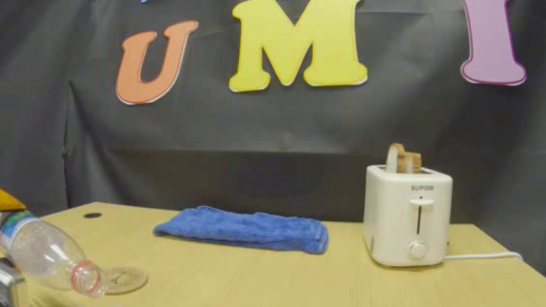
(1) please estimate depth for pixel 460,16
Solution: Roughly 545 millimetres.
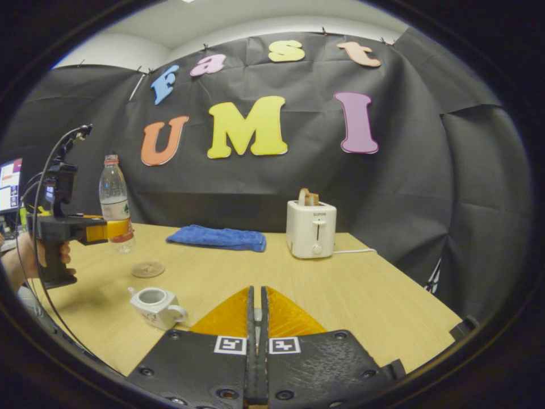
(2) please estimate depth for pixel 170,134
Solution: Roughly 786 millimetres.
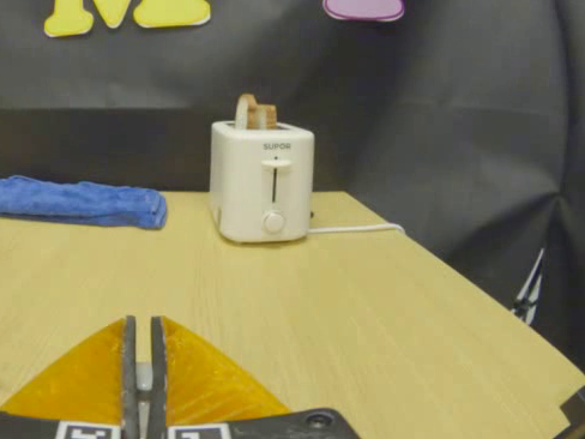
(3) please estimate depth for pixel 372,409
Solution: Roughly 237 millimetres.
